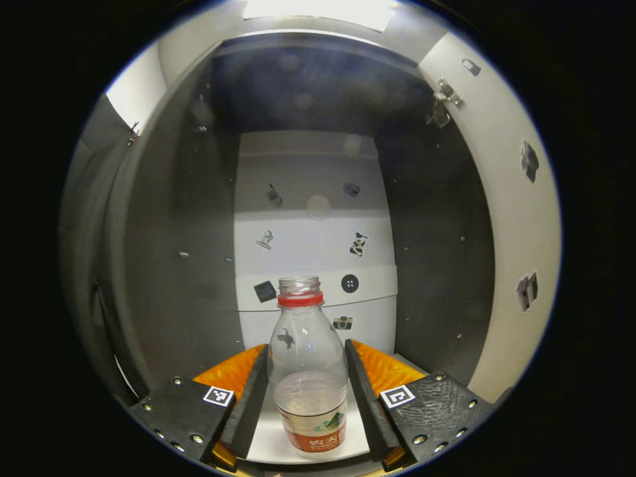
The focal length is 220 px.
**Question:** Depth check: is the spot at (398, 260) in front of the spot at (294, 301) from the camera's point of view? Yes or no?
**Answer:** no

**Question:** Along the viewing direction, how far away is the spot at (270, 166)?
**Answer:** 432 millimeters

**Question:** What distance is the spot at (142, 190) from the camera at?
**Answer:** 106 millimeters

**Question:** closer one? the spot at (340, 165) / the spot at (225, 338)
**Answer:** the spot at (225, 338)

